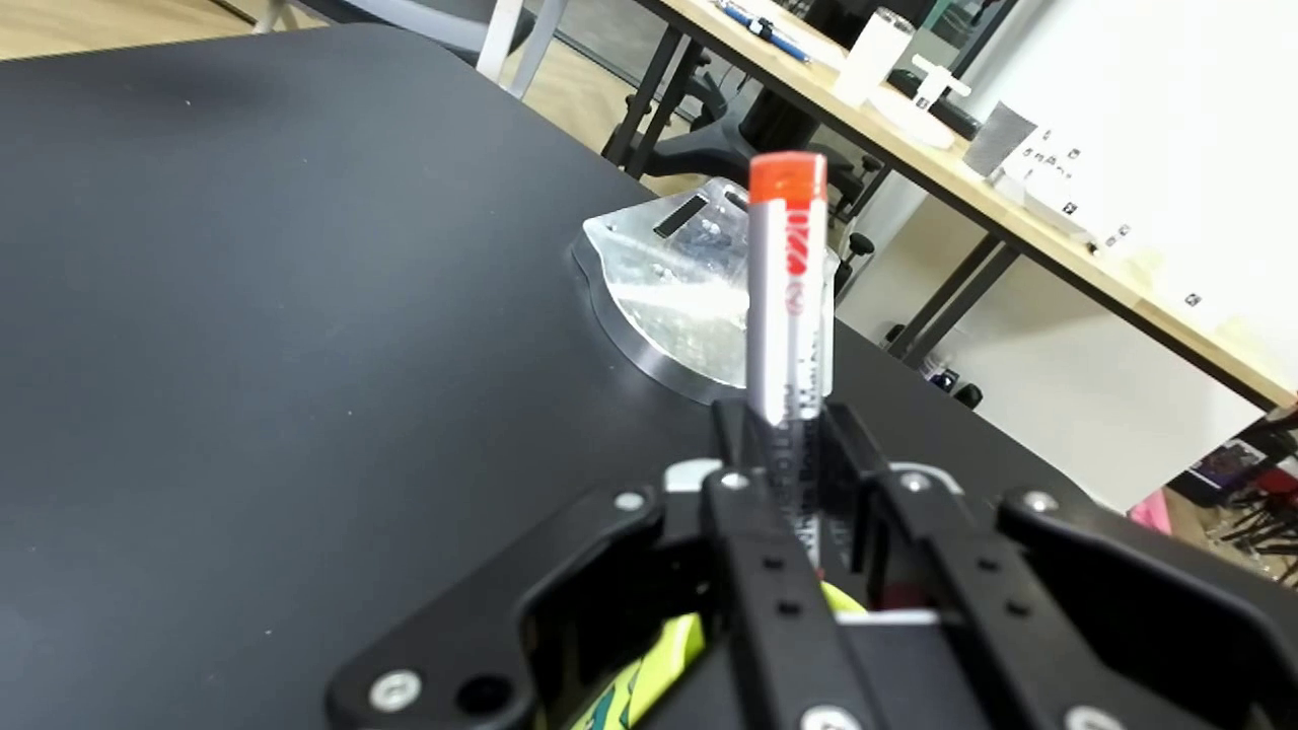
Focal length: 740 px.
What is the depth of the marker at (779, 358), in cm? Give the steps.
Physical size ≈ 1.6 cm
Endpoints: (746, 358), (820, 359)
Apparent size = √((820 - 746)² + (359 - 358)²) = 74 px
Depth = focal length · physical size / apparent size = 740 · 1.6 / 74 = 16.0 cm
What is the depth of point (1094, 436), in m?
2.06
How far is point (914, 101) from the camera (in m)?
1.59
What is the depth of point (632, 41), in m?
3.34
